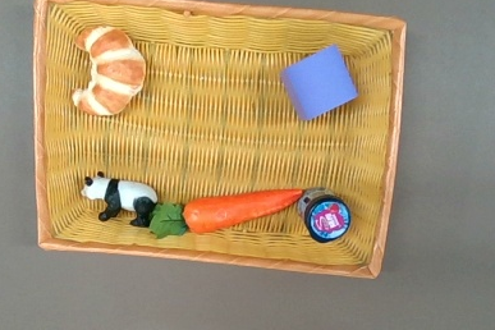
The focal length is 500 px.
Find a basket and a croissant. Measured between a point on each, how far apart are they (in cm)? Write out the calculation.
Basket: pixel (211, 127), depth ≈ 59.9 cm
Croissant: pixel (117, 63), depth ≈ 54.2 cm
Gap across the image ≈ 12.0 cm
Depth gap = 59.9 − 54.2 = 5.7 cm
Straight-line distance = √(gap across the image² + depth gap²) = √(12.0² + 5.7²) = 13.3 cm
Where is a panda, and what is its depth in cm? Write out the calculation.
Pixel: (137, 197)
Edge pixels: (81, 190), (152, 210)
Span in the image = √((152 − 81)² + (210 − 190)²) = 74 px
True span ≈ 8.9 cm
Depth = focal length × true span ÷ span in the image = 500 × 8.9 ÷ 74 = 60.1 cm
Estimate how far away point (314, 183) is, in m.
0.604
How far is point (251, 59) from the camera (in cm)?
58.5
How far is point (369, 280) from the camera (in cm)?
62.5
